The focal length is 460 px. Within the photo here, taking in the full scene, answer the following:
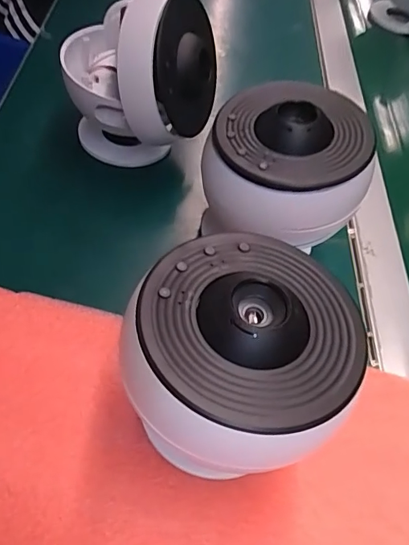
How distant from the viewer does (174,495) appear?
252 millimetres

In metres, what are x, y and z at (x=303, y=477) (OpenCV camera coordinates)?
(0.058, 0.124, 0.272)

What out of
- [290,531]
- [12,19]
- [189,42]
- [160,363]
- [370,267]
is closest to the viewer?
[160,363]

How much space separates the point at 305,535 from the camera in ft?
0.826

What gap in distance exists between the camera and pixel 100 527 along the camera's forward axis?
23.4 centimetres

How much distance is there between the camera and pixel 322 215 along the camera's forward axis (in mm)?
311

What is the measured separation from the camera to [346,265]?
0.402 meters

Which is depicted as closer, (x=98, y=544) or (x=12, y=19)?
(x=98, y=544)

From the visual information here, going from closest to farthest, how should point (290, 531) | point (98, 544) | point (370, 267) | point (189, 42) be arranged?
1. point (98, 544)
2. point (290, 531)
3. point (189, 42)
4. point (370, 267)

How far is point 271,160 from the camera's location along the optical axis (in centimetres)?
30.3

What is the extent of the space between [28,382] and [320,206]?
218 millimetres

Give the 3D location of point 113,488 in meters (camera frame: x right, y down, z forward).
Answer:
(-0.053, 0.124, 0.246)

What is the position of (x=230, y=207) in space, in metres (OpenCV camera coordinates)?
(0.016, -0.042, 0.320)

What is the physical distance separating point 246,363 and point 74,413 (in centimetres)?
13.3

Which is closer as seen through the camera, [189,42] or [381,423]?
[381,423]

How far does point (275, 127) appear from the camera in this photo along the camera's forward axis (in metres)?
0.311

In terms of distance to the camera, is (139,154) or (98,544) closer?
(98,544)

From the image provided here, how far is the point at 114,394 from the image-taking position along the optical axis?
28.1 centimetres

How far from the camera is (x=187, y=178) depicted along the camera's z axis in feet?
1.474

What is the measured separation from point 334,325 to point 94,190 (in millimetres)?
295

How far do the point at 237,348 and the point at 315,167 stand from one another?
0.499 ft

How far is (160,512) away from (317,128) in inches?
9.85

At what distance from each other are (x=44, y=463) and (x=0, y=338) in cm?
9.2
